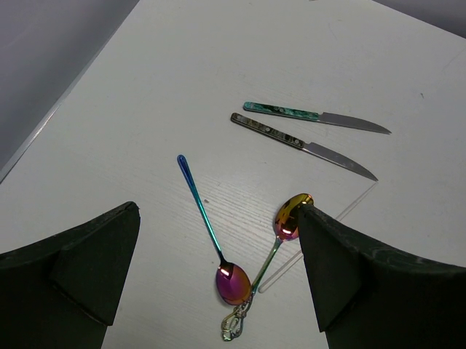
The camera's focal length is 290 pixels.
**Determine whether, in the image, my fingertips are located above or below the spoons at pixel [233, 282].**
above

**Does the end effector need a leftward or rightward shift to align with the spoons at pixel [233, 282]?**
right

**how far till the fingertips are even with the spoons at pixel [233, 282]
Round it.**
4 cm

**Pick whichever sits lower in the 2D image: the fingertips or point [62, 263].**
point [62, 263]

